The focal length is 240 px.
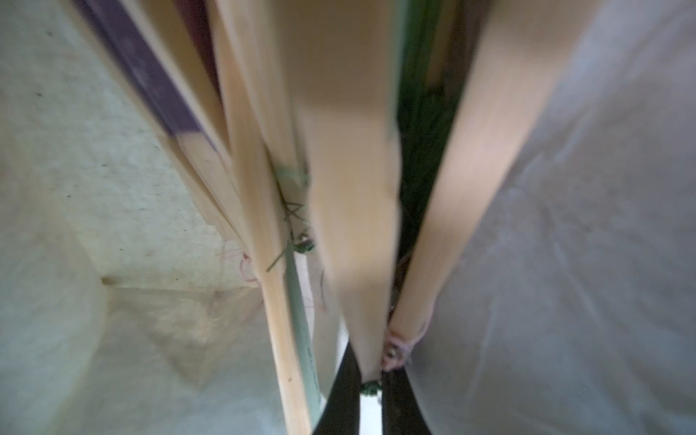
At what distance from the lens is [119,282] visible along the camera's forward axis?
127 millimetres

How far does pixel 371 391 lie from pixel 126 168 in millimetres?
124

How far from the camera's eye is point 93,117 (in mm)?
90

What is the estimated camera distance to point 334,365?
0.383 ft

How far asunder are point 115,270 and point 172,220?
0.045 meters

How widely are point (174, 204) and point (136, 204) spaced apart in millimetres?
16

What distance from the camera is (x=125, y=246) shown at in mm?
117

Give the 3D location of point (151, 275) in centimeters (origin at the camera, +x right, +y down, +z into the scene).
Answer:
(-10.8, 3.0, 12.6)

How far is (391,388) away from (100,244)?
0.143 m

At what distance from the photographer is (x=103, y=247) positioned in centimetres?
11.6

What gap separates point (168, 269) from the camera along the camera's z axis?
125 mm

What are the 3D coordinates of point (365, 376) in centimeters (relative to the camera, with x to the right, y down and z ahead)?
(0.2, 4.7, 7.5)

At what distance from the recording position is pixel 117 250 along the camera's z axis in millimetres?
117

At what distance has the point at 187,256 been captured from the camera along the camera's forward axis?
0.122 meters

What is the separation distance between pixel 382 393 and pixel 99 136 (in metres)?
0.132

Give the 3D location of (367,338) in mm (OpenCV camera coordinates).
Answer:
(3, 33, 69)

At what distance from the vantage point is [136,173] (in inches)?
3.97
